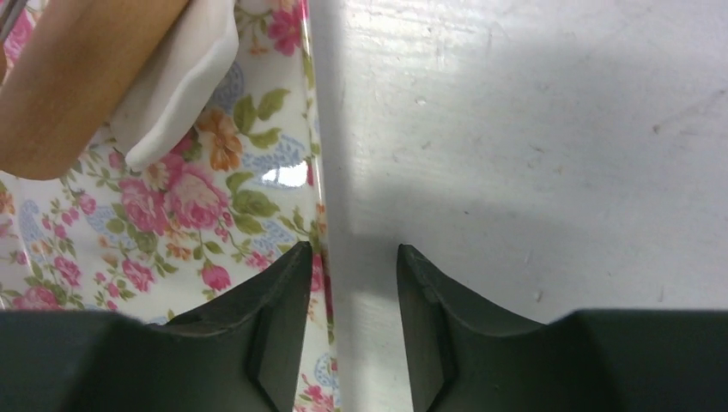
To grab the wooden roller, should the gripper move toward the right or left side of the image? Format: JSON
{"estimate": "left"}
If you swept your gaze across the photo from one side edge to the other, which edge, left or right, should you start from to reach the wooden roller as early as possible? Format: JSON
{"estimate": "left"}
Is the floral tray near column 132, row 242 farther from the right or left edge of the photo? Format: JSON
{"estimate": "right"}
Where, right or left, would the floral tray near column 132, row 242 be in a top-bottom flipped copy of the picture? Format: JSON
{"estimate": "left"}
